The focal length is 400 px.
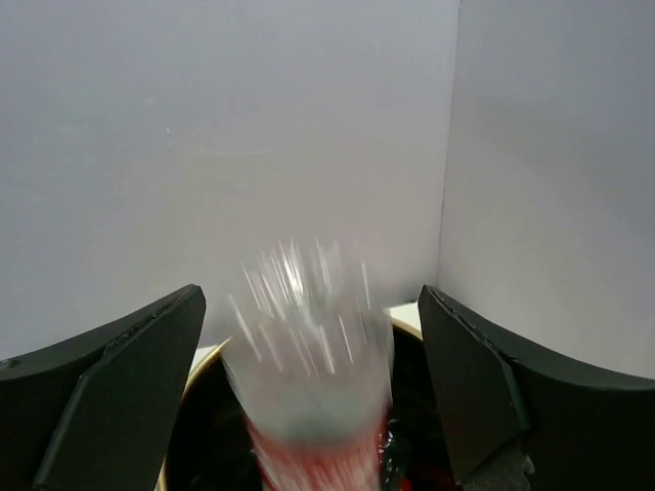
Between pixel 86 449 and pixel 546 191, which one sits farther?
pixel 546 191

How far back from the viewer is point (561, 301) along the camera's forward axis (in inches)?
18.28

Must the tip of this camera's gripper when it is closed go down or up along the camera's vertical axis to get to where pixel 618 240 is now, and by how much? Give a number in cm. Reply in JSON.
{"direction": "up", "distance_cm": 2.7}

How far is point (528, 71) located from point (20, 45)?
576mm

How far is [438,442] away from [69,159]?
55.7cm

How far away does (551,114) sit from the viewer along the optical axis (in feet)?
1.398

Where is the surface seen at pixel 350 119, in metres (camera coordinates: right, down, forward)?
(0.033, -0.196, 0.591)

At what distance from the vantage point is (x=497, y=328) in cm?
10.3

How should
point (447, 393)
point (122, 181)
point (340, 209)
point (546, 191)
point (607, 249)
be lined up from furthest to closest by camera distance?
point (340, 209)
point (122, 181)
point (546, 191)
point (607, 249)
point (447, 393)

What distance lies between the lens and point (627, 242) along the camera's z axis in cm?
36.4

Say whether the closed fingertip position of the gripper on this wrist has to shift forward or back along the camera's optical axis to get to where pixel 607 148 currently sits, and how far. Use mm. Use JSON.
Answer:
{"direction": "forward", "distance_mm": 218}

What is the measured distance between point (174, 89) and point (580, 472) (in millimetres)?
567

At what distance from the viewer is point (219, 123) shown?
55.0 centimetres

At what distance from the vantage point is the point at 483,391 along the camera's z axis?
9.0 cm

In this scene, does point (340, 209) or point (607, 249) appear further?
point (340, 209)

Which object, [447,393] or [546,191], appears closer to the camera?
[447,393]

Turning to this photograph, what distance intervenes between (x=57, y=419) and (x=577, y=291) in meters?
0.486

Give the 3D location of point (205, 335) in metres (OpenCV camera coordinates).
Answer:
(-0.224, 0.152, 0.731)

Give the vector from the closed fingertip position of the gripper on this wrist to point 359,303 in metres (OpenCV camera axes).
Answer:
(0.068, 0.084, 0.634)

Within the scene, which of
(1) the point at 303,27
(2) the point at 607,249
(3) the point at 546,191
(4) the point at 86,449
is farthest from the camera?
(1) the point at 303,27

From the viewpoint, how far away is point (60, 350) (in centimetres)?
8.6

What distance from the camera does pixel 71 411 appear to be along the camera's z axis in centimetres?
7.3

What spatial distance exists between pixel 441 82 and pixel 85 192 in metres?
0.538

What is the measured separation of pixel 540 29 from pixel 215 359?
1.522 ft

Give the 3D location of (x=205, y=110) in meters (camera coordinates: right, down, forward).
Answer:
(-0.165, -0.189, 0.537)

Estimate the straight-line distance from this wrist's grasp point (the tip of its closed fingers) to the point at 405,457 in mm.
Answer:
321

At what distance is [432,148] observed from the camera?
649 millimetres
